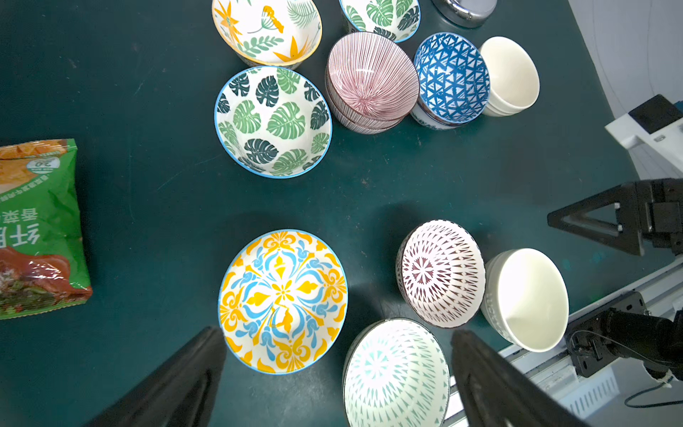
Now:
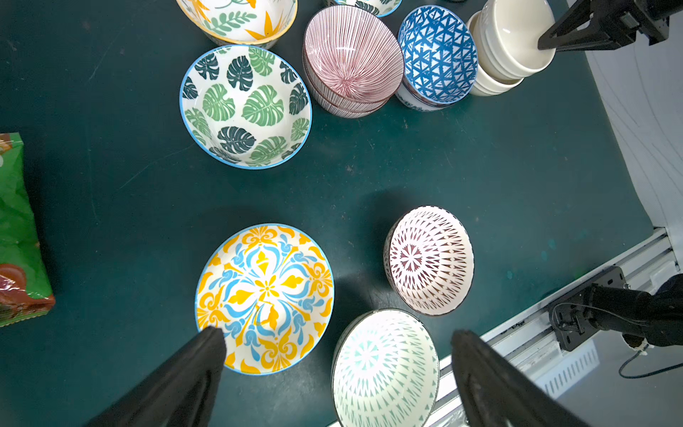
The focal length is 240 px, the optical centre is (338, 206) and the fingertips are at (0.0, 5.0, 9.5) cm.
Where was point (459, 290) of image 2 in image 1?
[470, 304]
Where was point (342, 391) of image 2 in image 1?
[352, 398]
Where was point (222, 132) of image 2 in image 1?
[248, 143]
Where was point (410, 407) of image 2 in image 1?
[419, 420]
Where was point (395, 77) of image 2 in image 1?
[410, 97]
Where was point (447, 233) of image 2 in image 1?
[459, 248]
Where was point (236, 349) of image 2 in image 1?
[253, 348]
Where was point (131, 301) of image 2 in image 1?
[158, 296]
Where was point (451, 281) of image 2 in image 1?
[462, 295]
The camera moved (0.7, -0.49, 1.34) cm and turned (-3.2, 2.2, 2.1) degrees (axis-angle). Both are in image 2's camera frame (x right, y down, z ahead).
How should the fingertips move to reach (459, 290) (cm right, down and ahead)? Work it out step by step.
Match in image 1: (470, 304)
Lens distortion: small
With the camera's turn undone = (470, 304) rotated by (3.2, -2.2, -2.1) degrees = (459, 282)
Shift in y = 282 - 290 = -8 px, too small to triangulate
Estimated depth ≈ 27.4 cm
Right of the camera ≈ 13.9 cm
Down from the camera ≈ 8.9 cm
From the fingertips = (right, down, depth) - fingertips = (13.9, 8.9, 27.4) - (0.0, 5.0, 9.5) = (13.9, 3.9, 17.9) cm
Between the fingers? no
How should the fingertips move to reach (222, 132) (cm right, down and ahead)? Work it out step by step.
Match in image 1: (248, 143)
Lens distortion: small, but non-square pixels can throw off triangulation
Estimated depth ≈ 25.9 cm
Right of the camera ≈ -12.5 cm
Down from the camera ≈ -7.6 cm
From the fingertips = (right, down, depth) - fingertips = (-12.5, -7.6, 25.9) - (0.0, 5.0, 9.5) = (-12.5, -12.6, 16.4) cm
Between the fingers? no
